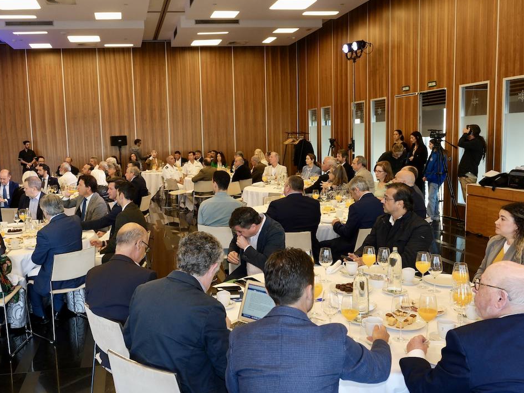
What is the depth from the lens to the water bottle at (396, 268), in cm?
329.1
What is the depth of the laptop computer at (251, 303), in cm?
276.2
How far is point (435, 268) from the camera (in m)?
3.322
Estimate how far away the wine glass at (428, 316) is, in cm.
256.6
